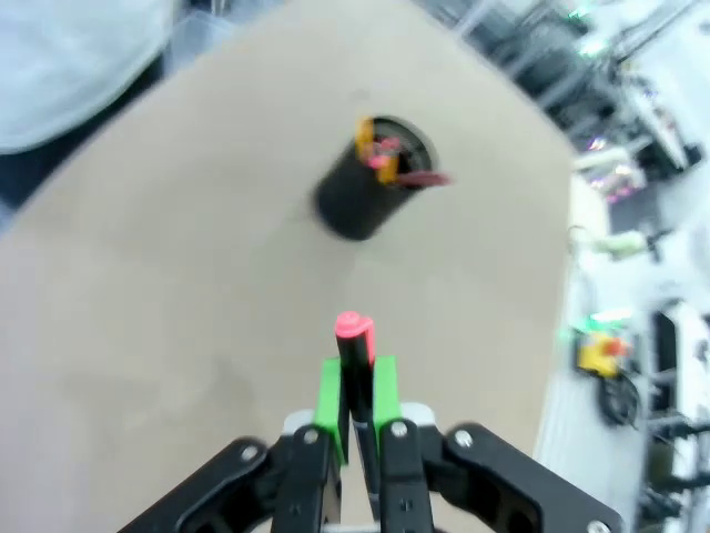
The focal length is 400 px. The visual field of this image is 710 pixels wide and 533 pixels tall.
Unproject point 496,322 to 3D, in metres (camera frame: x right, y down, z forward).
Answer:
(0.170, 0.058, 0.469)

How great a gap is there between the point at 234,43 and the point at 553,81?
8.772 ft

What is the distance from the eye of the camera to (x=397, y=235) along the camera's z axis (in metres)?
0.44

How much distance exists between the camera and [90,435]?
0.24 metres

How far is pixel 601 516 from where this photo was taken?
0.06 meters

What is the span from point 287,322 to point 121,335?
5.70 inches

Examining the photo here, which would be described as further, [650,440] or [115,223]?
[650,440]

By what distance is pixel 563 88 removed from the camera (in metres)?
1.99

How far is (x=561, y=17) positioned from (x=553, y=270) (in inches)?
85.07

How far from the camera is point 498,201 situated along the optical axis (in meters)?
0.55

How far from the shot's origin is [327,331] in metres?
0.36

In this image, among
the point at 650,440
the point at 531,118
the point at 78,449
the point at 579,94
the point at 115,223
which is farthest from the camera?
the point at 579,94

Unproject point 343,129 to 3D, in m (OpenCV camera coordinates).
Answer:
(-0.016, -0.173, 0.459)

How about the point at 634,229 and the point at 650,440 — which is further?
the point at 634,229

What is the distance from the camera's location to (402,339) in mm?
400

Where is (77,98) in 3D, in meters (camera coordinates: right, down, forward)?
(-0.348, -0.219, 0.379)

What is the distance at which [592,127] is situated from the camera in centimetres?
210.2

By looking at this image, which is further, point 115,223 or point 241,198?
point 241,198

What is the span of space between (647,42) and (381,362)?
2901 mm

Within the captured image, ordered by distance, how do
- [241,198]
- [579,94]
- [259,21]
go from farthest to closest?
[579,94], [259,21], [241,198]

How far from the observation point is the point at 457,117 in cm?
58.1

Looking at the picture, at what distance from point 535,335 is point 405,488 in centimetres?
47.0

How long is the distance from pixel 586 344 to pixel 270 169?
67.8 cm
